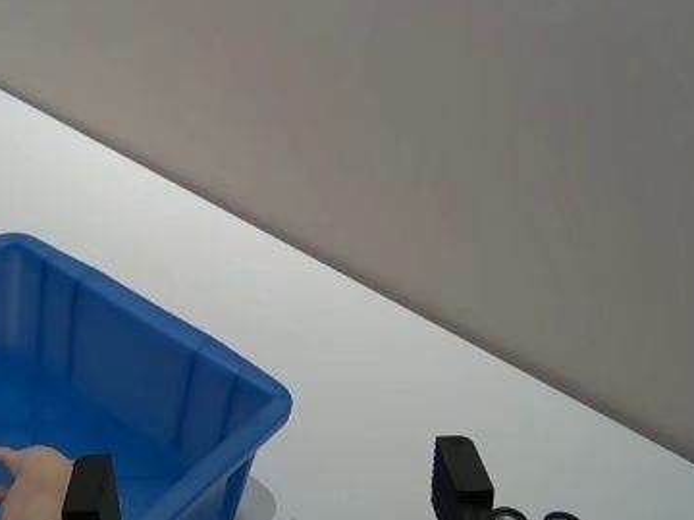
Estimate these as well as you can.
measured depth of the pink doll at [35, 486]: 301 mm
measured depth of the spot at pixel [284, 79]: 565 mm
measured depth of the spot at pixel [500, 397]: 509 mm
measured depth of the spot at pixel [62, 430]: 366 mm
measured depth of the spot at pixel [527, 311]: 536 mm
measured depth of the spot at pixel [371, 45]: 524 mm
depth at the spot at pixel [502, 162]: 508 mm
distance from camera to the spot at pixel [263, 349]: 483 mm
